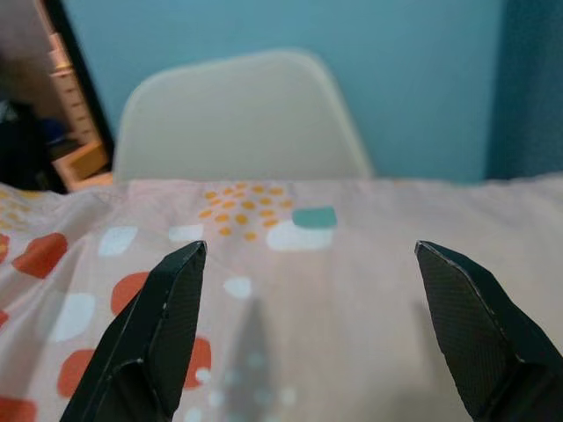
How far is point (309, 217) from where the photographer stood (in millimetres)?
217

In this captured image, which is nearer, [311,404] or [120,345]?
[120,345]

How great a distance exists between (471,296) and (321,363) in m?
0.081

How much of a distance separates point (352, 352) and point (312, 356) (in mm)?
16

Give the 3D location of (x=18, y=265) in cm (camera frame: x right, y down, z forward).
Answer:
(-13.0, 2.9, 17.5)

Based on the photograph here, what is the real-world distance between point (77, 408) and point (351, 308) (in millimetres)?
119

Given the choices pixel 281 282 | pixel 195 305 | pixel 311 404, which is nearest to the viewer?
pixel 195 305

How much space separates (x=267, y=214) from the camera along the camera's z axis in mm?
222

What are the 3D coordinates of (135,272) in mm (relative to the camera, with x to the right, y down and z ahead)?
(-73, 32, 176)

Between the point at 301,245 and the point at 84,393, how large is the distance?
139 millimetres

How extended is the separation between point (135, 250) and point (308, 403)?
11.6cm

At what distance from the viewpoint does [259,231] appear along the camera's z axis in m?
0.209

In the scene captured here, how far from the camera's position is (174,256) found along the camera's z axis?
103 mm

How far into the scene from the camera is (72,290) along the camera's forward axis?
0.172m

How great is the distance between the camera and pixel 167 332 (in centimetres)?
7.2

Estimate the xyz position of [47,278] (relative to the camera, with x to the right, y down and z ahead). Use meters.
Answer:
(-0.116, 0.035, 0.175)

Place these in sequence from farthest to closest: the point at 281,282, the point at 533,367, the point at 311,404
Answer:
the point at 281,282 → the point at 311,404 → the point at 533,367

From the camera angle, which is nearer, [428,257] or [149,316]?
[149,316]

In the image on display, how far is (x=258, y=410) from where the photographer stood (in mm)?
134

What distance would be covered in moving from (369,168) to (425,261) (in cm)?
28.5

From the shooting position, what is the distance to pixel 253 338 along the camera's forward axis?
155mm

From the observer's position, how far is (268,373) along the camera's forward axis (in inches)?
5.64

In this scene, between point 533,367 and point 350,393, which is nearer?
point 533,367
